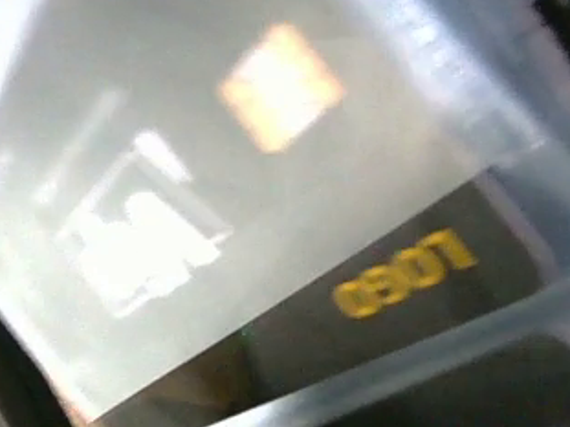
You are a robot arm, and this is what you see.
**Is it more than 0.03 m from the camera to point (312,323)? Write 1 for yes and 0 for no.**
1

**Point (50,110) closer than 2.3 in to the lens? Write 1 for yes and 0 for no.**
0

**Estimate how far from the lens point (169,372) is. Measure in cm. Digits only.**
10.0

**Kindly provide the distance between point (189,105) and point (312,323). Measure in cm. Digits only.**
2.6

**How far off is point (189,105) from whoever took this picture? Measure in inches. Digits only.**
2.9

